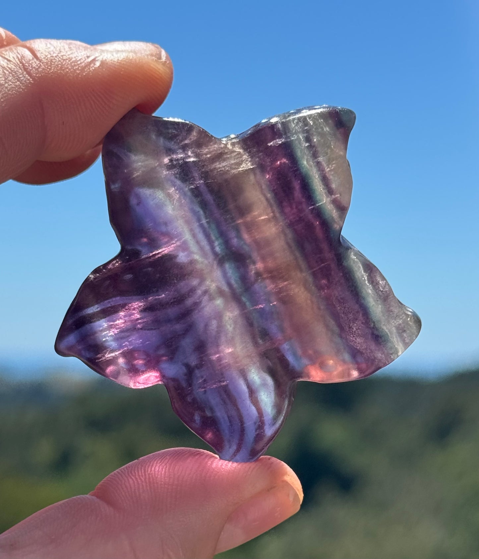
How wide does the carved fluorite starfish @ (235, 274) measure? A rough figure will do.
52 millimetres
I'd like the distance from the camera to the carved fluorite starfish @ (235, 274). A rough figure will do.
139 millimetres
